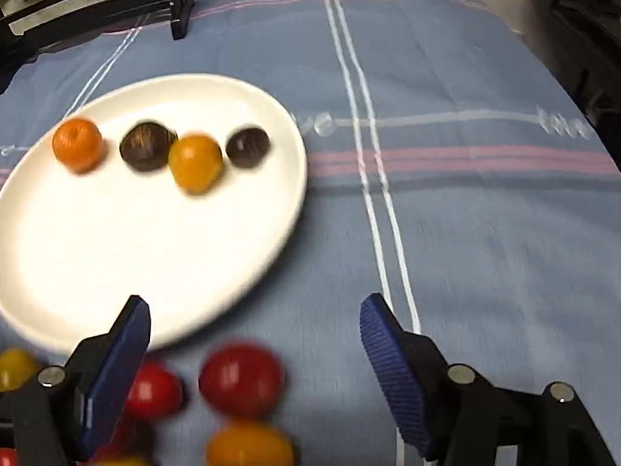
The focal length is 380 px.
Which half, top or bottom, does the dark brown fruit at (144,147) occupy after the frame is given a three-quarter turn anticlockwise?
Answer: Top
If the dark plum and the orange fruit at (77,145) swapped places, which one would move leftward in the picture, the orange fruit at (77,145) or the dark plum?
Answer: The dark plum
Which side of the dark plum, right or left from the camera's view, can a gripper come in from sideways with no risk of bumping the dark brown fruit at (144,147)?
Answer: Right
